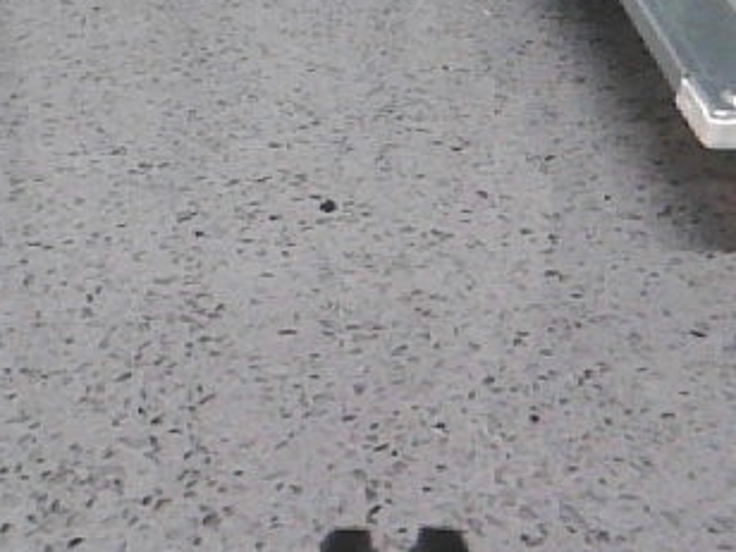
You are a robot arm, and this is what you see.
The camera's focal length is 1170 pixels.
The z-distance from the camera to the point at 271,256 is 0.25 meters.
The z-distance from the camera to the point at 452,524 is 0.19 meters.
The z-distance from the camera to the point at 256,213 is 0.26 meters.
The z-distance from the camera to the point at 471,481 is 0.19 meters.
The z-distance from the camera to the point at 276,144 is 0.29 meters.
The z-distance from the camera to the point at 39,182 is 0.27 meters.
